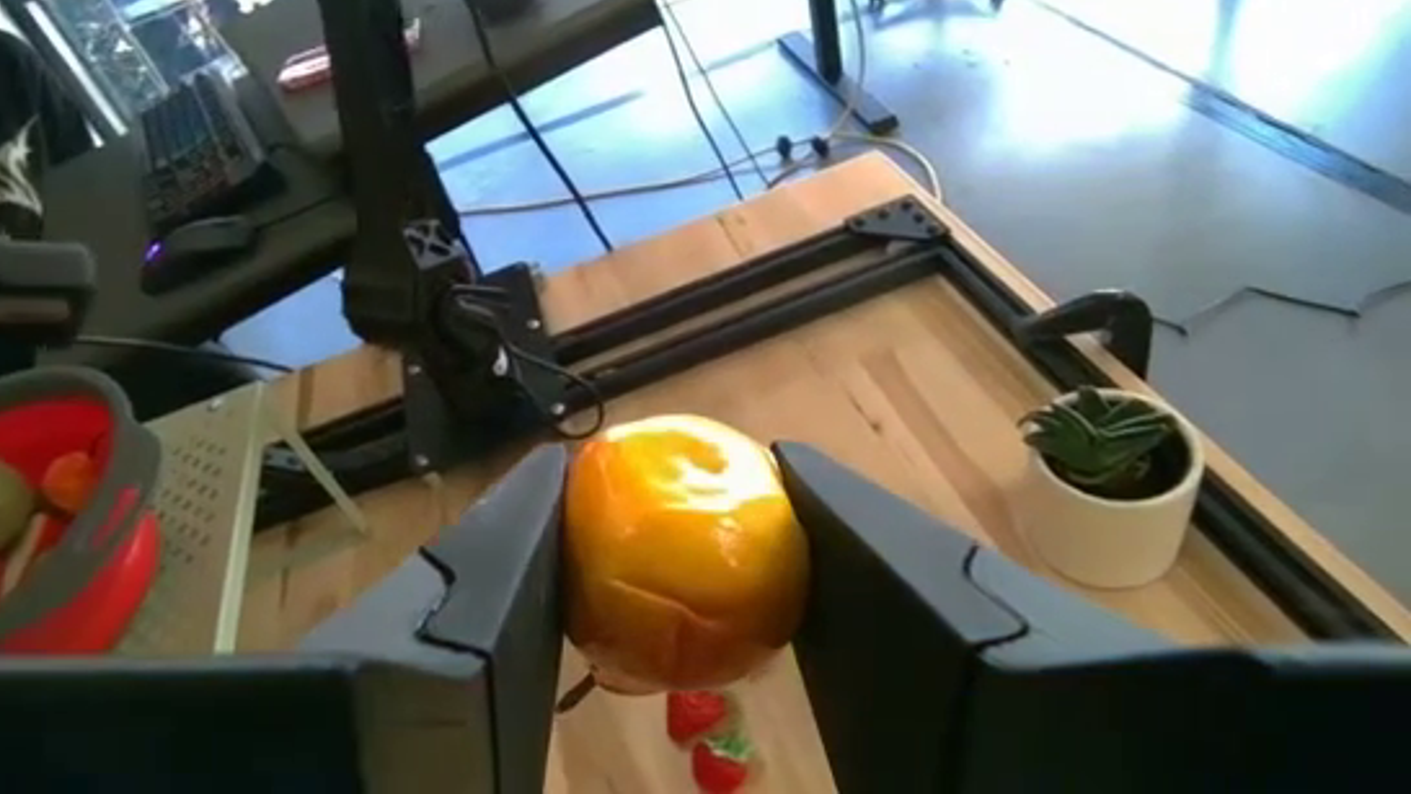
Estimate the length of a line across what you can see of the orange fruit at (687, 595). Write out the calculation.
Real size ≈ 3.0 cm
Opposite edges: (687, 415), (687, 694)
Apparent size = 694 − 415 = 279 px
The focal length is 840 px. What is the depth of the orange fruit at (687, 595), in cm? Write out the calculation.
Distance from the camera = focal length × real size / apparent size = 840 × 3.0 / 279 = 9.0 cm
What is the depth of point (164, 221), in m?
0.916
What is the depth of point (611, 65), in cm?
324.5
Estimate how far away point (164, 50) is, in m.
3.177
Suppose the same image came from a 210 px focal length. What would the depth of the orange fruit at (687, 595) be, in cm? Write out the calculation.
Distance from the camera = focal length × real size / apparent size = 210 × 3.0 / 279 = 2.3 cm
